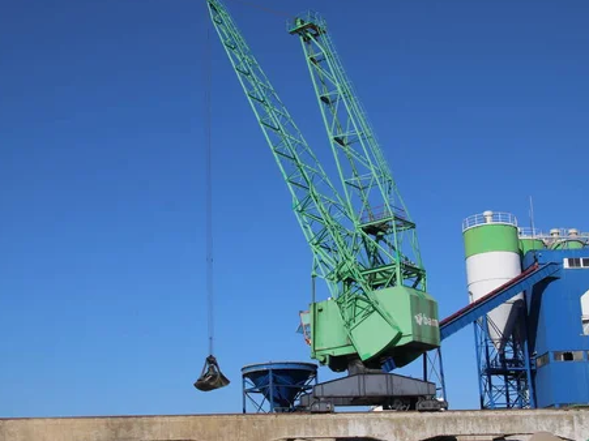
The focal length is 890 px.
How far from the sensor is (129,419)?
43.0m

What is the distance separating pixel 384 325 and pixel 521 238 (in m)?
24.3

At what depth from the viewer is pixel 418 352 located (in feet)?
181

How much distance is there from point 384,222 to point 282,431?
17.5m

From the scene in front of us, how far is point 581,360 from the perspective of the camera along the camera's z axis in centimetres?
6098

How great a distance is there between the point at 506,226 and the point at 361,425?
28.7 meters

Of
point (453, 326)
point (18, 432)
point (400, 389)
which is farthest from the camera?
point (453, 326)

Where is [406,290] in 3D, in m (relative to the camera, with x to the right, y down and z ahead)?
(6.69, 4.16, 53.14)

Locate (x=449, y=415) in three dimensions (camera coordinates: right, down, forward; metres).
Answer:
(7.72, 9.70, 44.34)

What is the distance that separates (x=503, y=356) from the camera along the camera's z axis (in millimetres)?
67070

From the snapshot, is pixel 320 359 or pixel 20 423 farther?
pixel 320 359

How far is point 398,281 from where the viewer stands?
54079 mm

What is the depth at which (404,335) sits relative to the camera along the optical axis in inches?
2061

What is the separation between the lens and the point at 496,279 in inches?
2614

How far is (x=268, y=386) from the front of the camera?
2352 inches

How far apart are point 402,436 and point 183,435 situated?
1072 cm

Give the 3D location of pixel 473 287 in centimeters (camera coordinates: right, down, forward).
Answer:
(1354, 509, 6753)

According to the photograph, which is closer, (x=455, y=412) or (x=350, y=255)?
(x=455, y=412)

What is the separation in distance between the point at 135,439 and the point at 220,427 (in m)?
4.11

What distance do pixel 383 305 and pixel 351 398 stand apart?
5.93 meters

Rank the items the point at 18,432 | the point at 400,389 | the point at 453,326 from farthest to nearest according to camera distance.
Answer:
the point at 453,326 → the point at 400,389 → the point at 18,432

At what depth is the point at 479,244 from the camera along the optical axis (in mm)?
67843

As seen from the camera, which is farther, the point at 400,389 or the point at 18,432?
the point at 400,389
